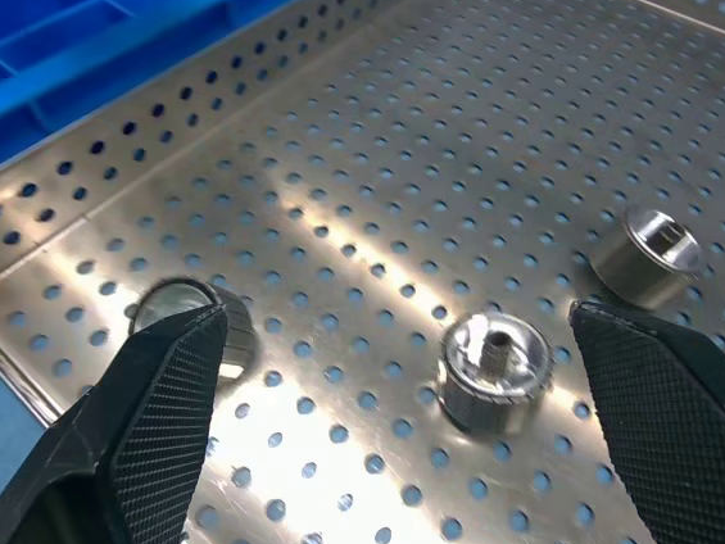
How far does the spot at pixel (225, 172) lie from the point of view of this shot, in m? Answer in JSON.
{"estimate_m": 0.259}
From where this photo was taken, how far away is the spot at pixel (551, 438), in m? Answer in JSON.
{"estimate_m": 0.196}
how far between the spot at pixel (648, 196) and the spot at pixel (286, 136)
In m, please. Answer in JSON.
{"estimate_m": 0.196}
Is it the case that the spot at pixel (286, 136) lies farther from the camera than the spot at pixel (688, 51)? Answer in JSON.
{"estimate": false}
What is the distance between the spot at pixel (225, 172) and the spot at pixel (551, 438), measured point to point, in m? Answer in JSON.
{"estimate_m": 0.194}
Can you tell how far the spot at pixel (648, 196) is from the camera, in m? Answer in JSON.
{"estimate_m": 0.271}
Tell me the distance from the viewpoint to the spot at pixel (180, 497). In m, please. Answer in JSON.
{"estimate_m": 0.076}
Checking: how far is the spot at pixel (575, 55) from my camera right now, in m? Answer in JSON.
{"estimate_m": 0.337}
